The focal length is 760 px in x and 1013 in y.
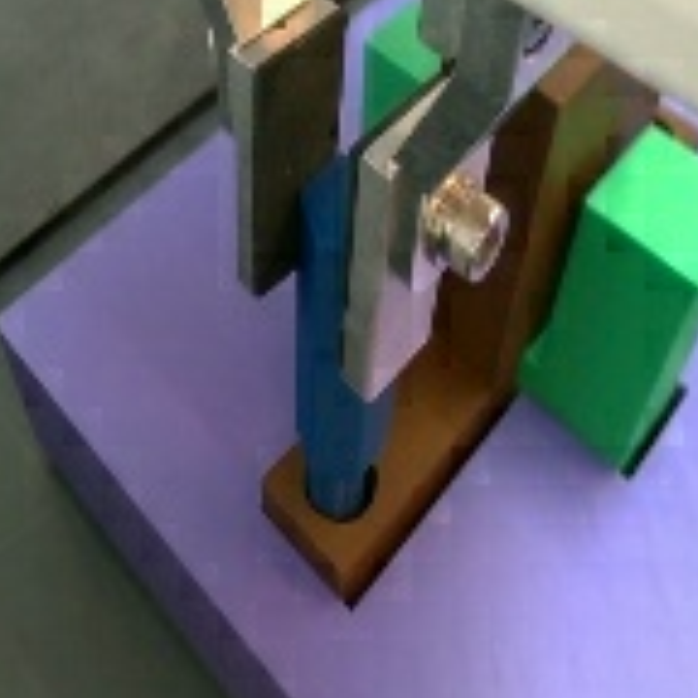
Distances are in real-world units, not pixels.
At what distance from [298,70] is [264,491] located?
0.091 m

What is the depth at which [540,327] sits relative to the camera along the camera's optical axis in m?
0.219

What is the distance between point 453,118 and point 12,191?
26.5 cm

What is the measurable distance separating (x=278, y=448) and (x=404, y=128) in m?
0.110

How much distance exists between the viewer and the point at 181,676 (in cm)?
23.2

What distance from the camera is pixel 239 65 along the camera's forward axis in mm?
127

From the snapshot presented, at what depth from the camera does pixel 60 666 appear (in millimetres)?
232

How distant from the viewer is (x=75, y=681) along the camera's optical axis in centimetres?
23.0

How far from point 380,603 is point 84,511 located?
0.407ft

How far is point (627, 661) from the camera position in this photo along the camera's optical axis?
0.186 metres

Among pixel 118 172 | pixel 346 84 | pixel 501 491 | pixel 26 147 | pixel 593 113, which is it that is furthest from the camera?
pixel 118 172

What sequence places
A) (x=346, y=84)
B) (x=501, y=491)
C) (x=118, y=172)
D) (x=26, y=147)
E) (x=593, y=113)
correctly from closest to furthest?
(x=593, y=113) → (x=501, y=491) → (x=346, y=84) → (x=26, y=147) → (x=118, y=172)

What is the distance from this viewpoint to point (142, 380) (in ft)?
0.731

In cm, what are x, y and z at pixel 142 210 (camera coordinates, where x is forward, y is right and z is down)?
(25.9, -7.1, -3.5)

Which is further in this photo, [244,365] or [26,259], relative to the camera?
[26,259]

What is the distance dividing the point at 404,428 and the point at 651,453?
70 millimetres

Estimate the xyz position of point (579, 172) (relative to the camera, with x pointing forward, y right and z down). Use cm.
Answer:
(18.6, 5.3, -3.0)

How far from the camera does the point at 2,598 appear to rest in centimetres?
24.3

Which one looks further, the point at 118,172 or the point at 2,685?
the point at 118,172

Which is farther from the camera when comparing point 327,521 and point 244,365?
point 244,365

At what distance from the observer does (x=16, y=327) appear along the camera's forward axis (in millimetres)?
231

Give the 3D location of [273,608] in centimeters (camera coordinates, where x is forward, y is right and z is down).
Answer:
(18.8, -1.9, 4.9)
